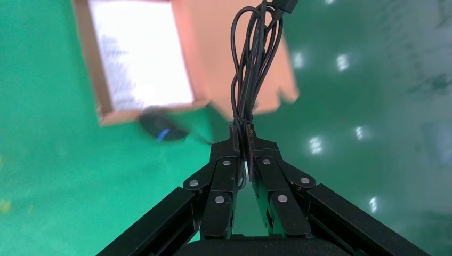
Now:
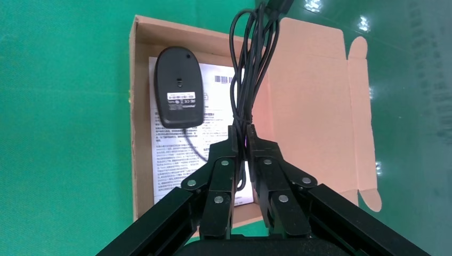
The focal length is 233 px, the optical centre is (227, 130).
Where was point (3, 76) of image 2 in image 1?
out of view
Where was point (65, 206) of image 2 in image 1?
[61, 83]
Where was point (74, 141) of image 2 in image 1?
[60, 38]
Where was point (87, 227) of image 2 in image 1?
[80, 99]
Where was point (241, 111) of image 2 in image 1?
on the gripper
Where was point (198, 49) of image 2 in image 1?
out of view
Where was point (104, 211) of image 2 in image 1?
[91, 89]
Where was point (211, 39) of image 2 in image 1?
out of view
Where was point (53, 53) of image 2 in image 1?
out of view
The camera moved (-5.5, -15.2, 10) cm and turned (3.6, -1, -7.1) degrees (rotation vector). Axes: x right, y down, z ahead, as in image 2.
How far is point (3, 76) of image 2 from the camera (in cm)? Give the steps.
Same point in image 1: out of view, so can't triangulate
Depth: about 22.1 cm
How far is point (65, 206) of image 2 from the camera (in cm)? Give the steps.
Same point in image 1: (61, 83)
Lens distortion: small
Without the rotation = (61, 83) rotated by (-3.6, 1, 7.1) degrees = (75, 79)
Shift in y = 79 - 206 = -127 px
Pixels from centre = 79 - 130 = -51 px
Depth = (focal length * move down - pixels from centre * move ahead) / shift = (233 * (-15.2) - (-51) * 10) / (-127) = (-3541.6 - (-510)) / (-127) = -3031.6 / (-127) = 23.9 cm
